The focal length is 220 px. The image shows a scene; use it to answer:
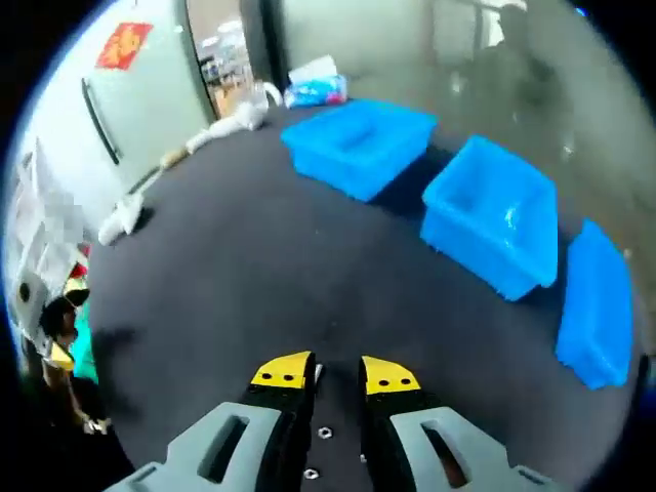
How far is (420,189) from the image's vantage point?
21.9 centimetres

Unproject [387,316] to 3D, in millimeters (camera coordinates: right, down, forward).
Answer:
(36, 45, 148)

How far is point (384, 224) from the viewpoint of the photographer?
0.637ft

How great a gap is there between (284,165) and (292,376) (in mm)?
254

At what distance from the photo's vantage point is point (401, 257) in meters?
0.174

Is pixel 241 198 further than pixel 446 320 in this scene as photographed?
Yes

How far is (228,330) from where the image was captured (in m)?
0.149

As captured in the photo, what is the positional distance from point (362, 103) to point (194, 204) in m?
0.283

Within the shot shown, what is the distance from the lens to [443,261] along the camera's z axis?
0.552ft

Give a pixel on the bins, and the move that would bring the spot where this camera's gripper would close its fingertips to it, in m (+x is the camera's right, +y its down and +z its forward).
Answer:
(359, 149), offset (0.018, -0.196, 0.143)

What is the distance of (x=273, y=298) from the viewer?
162 millimetres

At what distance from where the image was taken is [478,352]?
0.123 meters

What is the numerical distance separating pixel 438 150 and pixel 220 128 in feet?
1.368

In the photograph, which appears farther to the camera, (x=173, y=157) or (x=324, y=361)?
(x=173, y=157)

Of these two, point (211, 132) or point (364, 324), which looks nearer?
point (364, 324)

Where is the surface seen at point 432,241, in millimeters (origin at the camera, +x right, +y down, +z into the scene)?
(80, -10, 174)

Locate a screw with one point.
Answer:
[317, 370]

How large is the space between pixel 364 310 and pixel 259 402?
102mm

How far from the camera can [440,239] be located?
166 mm
